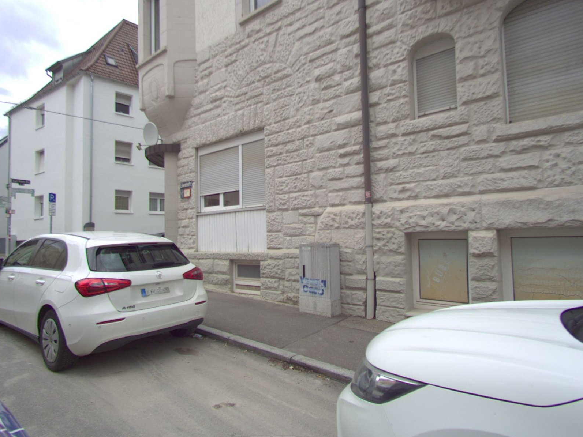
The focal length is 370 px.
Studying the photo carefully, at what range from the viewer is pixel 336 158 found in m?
6.05

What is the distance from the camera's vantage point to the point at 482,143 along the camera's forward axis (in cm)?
470

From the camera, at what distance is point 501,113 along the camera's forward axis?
4594 mm

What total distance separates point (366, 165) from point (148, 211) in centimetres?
1852

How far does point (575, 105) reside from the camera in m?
4.35

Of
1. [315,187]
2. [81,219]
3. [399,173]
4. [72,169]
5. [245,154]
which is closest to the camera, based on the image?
[399,173]

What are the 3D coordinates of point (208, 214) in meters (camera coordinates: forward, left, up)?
(8.29, 1.90, 0.08)

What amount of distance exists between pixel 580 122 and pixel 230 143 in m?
5.88

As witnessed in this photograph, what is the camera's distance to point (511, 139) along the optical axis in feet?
14.8

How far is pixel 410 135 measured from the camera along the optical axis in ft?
17.3

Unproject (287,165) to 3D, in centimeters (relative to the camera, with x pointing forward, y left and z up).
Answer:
(672, 8, 94)

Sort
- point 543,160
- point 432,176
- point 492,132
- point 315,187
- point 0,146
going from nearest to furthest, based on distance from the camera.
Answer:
point 543,160 < point 492,132 < point 432,176 < point 315,187 < point 0,146

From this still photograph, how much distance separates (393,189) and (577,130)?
2148 mm

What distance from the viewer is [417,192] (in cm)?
518

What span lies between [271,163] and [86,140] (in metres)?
16.5

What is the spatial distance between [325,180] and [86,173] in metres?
17.4

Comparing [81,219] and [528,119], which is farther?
[81,219]

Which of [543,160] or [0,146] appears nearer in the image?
[543,160]

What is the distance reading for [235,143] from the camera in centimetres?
775

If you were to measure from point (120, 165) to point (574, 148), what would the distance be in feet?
69.5

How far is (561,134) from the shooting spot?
4.22m

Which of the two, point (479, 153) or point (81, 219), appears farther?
point (81, 219)

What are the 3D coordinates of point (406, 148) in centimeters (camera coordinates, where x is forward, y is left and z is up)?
(533, -164, 99)
